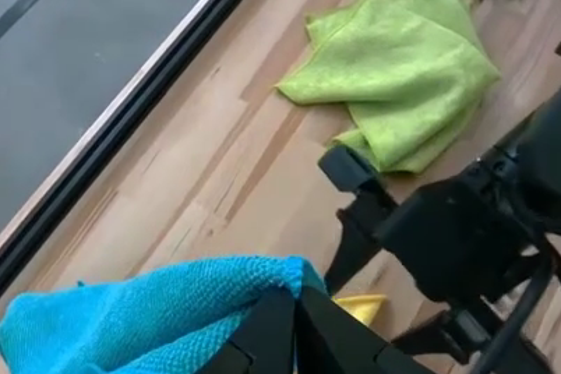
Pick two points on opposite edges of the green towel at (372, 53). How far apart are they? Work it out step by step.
Real size ≈ 19.0 cm
Edges: (318, 17), (470, 118)
Size in the image = sqrt((470 - 318)^2 + (118 - 17)^2) = 182 px
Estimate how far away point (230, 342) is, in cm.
7.4
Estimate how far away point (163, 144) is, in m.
0.451
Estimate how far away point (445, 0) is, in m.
0.445
